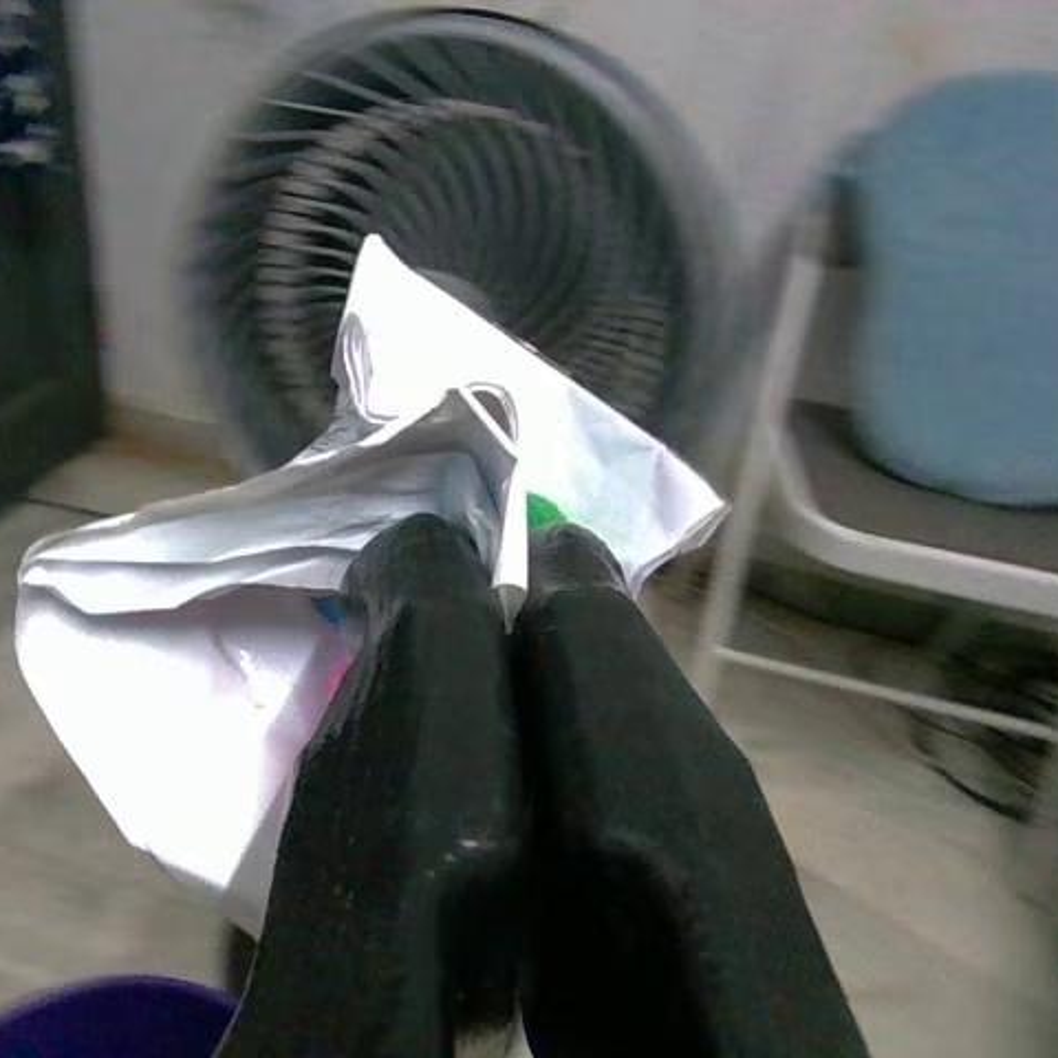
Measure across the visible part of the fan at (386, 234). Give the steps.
Actual size ≈ 22.9 cm
Edge pixels: (193, 251), (718, 205)
Size in the image = √((718 − 193)² + (251 − 205)²) = 527 px
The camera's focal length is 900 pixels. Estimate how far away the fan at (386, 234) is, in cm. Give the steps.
Distance from the camera = focal length × actual size ÷ size in the image = 900 × 22.9 ÷ 527 = 39.1 cm
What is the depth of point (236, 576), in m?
0.118
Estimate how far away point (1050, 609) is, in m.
0.794
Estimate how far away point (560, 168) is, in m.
0.360
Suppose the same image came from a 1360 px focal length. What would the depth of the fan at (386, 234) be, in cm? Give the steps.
Distance from the camera = focal length × actual size ÷ size in the image = 1360 × 22.9 ÷ 527 = 59.1 cm
